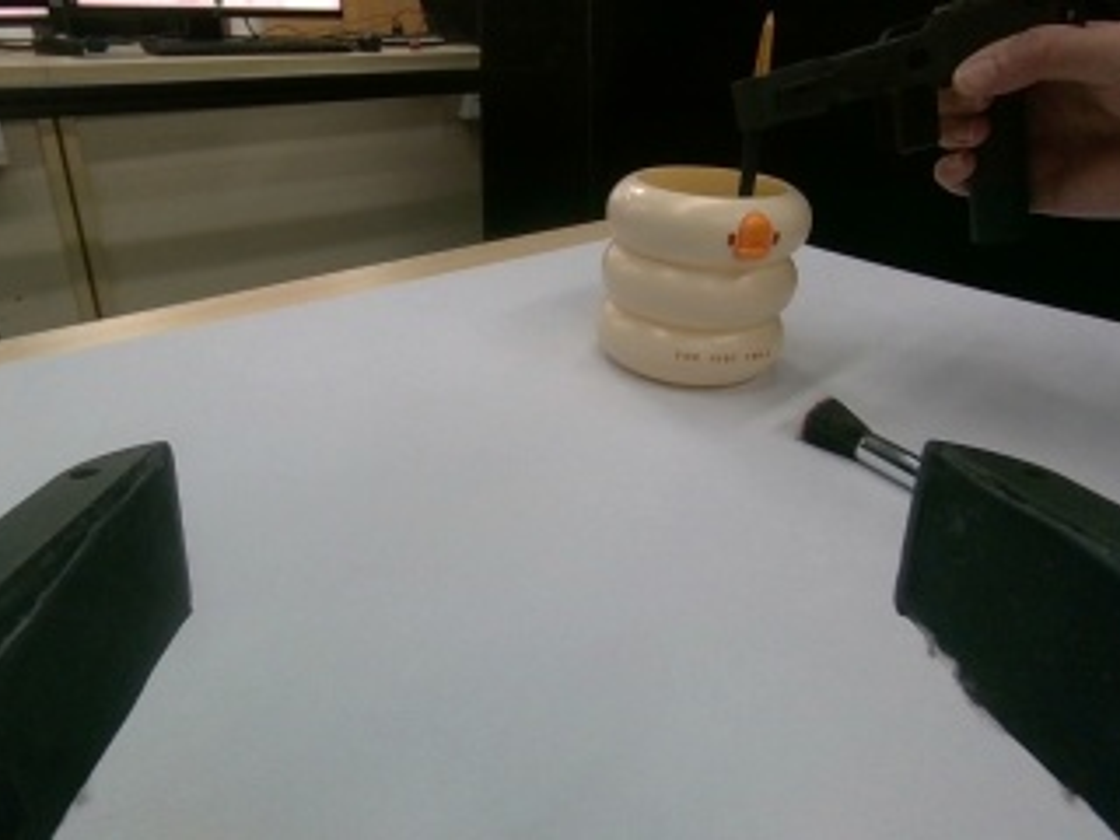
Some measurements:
How wide do my fingers need to spread to hold the cream ribbed cup (cm)? Number only.
9.6
Say the depth of the cream ribbed cup. I need it in cm. Number only.
36.9
